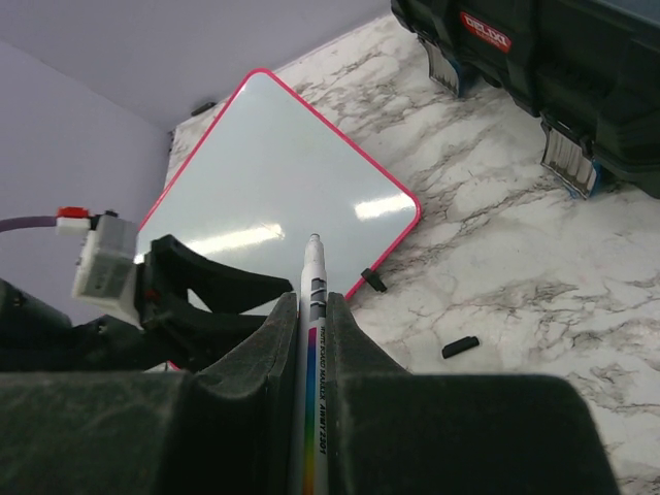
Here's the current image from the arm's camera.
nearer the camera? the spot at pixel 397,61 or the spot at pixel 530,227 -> the spot at pixel 530,227
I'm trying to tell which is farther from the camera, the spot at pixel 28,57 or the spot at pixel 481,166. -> the spot at pixel 28,57
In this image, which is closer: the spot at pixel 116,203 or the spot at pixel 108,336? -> the spot at pixel 108,336
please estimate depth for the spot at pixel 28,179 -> 77.1 cm
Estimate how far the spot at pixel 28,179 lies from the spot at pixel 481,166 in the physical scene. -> 81.7 cm
